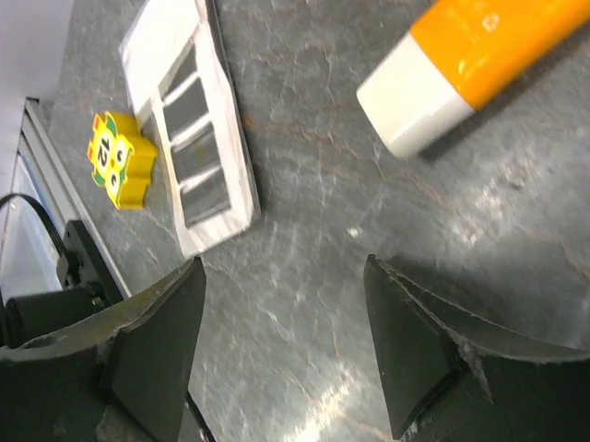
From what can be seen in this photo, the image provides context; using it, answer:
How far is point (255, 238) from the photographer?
205mm

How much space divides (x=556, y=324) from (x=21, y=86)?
1.832 feet

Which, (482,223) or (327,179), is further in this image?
(327,179)

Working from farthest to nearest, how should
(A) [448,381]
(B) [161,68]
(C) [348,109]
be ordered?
1. (B) [161,68]
2. (C) [348,109]
3. (A) [448,381]

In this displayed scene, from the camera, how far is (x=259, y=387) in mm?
206

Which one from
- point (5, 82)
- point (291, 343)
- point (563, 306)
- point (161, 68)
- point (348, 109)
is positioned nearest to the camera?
point (563, 306)

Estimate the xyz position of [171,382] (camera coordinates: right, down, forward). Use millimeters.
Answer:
(-33, 43, 104)

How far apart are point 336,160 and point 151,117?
0.154 metres

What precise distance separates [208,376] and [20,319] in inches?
5.50

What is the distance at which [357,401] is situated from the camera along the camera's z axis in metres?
0.166

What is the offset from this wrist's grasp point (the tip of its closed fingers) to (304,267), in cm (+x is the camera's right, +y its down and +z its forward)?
(0.8, 0.4, 3.4)

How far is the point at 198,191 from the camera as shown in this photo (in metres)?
0.230

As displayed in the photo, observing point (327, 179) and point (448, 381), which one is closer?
point (448, 381)

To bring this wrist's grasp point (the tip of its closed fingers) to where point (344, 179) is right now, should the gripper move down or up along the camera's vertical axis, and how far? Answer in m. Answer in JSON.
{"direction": "up", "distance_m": 0.035}

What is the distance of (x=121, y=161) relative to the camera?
267 millimetres

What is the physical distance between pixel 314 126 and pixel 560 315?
0.378 feet

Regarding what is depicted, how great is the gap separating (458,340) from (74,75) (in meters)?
0.410

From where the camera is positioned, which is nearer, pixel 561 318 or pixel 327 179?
pixel 561 318

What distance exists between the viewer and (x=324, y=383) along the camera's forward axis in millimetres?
178

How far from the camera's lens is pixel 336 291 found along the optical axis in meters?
0.172

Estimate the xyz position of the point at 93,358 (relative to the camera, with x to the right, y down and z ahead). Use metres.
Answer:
(-0.033, 0.023, 0.064)

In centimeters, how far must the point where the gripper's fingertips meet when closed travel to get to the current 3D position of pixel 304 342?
5.3

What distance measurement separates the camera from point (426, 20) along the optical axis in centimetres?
12.4

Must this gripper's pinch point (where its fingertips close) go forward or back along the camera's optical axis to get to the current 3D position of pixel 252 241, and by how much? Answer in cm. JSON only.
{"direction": "forward", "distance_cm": 5.7}

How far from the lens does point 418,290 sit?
0.109 m

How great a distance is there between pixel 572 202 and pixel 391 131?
5.7cm

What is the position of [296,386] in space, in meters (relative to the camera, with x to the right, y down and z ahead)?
(0.001, 0.079, 0.189)
